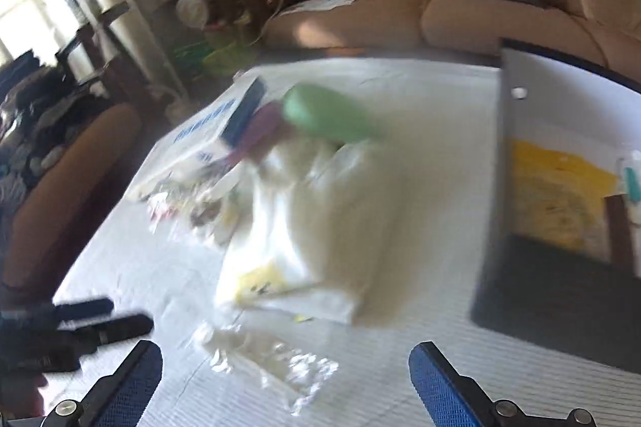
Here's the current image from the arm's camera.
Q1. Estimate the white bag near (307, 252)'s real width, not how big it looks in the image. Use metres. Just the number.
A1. 0.130

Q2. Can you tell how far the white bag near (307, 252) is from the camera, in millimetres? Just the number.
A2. 263

